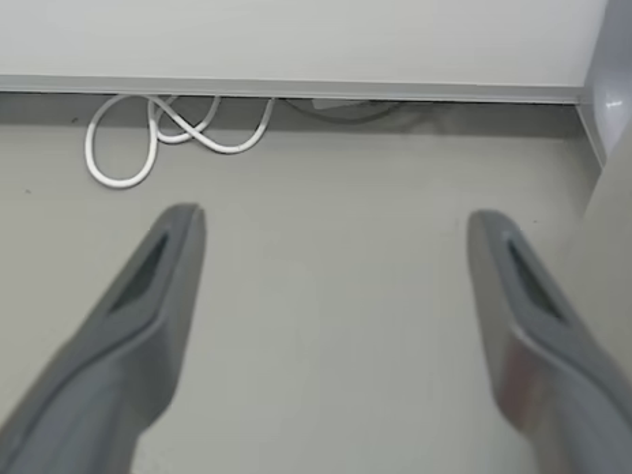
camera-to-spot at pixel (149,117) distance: 747 mm
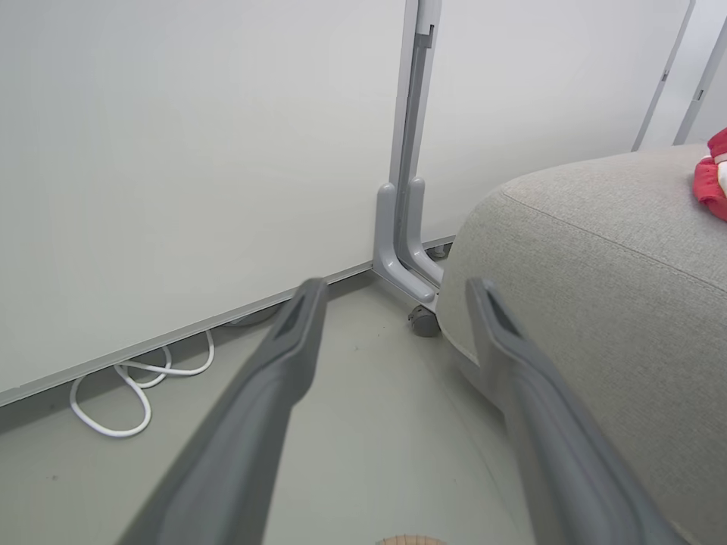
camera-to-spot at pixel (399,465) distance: 500 mm
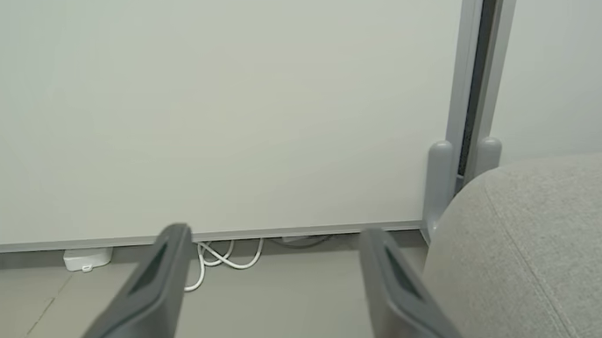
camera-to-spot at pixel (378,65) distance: 694 mm
